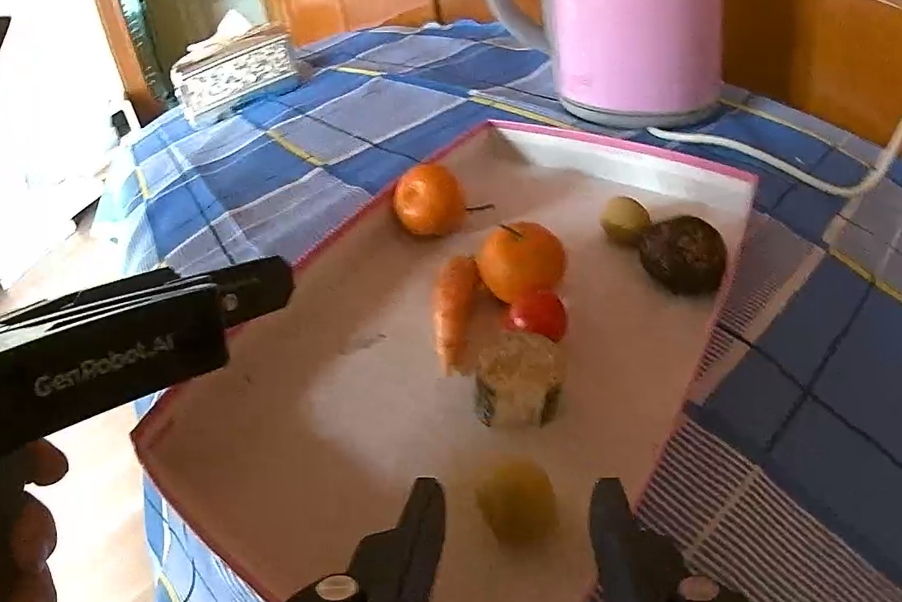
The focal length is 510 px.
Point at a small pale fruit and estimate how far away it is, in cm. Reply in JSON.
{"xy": [625, 218], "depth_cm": 25.5}
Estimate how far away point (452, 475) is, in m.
0.187
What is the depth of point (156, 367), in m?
0.091
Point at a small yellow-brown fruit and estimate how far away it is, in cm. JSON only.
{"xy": [517, 499], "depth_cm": 16.0}
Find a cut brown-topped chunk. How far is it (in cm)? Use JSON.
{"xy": [520, 389], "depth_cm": 18.0}
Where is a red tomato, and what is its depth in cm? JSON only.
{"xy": [538, 315], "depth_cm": 20.8}
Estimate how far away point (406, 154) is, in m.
0.378
